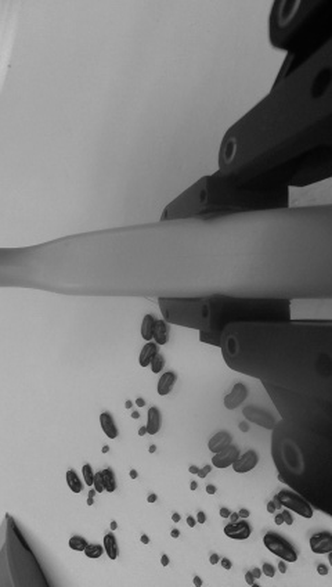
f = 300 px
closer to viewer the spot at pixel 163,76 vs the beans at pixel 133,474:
the spot at pixel 163,76
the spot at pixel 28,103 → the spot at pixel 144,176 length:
12.2 cm
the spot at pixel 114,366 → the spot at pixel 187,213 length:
14.0 cm
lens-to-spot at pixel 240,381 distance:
16.0 cm
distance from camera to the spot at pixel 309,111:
4.8 cm
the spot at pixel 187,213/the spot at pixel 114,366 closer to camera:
the spot at pixel 187,213
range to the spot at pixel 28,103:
22.1 cm
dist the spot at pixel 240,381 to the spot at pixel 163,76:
17.5 cm
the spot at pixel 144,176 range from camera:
18.0 cm
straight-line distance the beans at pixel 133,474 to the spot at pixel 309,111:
21.3 cm
